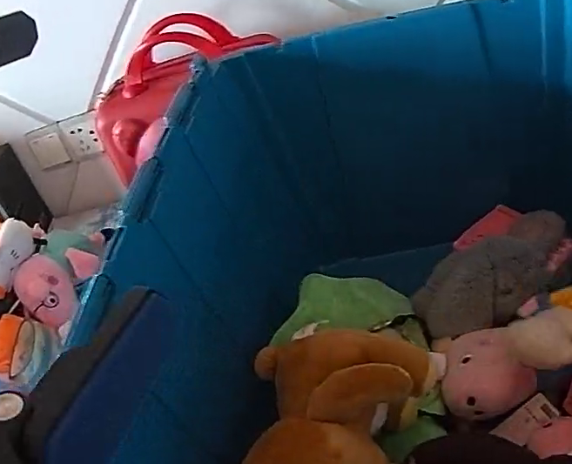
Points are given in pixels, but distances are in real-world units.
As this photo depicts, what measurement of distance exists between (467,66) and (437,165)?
12.2cm

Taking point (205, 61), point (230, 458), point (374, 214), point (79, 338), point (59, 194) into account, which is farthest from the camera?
point (59, 194)

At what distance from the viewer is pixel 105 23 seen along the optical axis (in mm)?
779

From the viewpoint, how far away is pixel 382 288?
505 mm

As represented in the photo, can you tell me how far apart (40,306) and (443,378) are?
0.561 meters

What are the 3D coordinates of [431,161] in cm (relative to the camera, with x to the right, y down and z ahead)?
(16.1, -7.7, 57.9)

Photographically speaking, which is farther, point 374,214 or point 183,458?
point 374,214

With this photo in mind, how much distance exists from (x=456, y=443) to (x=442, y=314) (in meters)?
0.198

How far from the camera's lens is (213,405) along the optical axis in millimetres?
378

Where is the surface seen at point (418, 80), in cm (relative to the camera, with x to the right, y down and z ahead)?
(13.4, -15.4, 52.0)

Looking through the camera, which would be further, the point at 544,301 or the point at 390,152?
the point at 390,152

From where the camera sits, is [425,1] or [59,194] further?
[59,194]

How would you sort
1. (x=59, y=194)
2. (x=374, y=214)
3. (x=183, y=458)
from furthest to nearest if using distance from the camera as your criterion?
(x=59, y=194) > (x=374, y=214) > (x=183, y=458)

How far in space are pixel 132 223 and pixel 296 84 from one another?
0.268 meters

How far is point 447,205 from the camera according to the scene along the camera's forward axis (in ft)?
2.009

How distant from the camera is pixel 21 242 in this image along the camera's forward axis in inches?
29.01

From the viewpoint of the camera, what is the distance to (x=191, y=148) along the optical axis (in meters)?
0.445

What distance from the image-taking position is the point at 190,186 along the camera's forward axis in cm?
42.9

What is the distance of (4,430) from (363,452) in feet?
0.875

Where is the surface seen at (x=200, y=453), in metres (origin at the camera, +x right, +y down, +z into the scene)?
(-0.062, 0.151, 0.344)

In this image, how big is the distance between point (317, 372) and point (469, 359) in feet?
0.547

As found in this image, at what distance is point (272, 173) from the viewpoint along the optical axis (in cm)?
60.4

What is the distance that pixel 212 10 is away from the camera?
76.5cm
